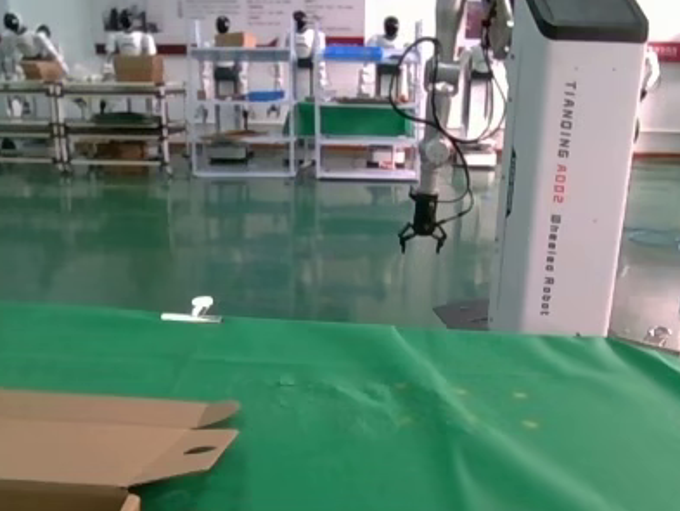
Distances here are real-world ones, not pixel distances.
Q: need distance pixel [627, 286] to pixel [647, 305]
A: 0.26 meters.
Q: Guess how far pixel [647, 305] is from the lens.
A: 3.14 meters.
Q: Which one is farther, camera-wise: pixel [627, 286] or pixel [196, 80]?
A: Pixel [196, 80].
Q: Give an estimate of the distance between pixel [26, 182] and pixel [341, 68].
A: 2.73 meters.
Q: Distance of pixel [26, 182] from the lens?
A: 5.55 meters.
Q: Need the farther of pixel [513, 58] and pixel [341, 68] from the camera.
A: Pixel [341, 68].
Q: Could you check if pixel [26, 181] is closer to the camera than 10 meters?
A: Yes.
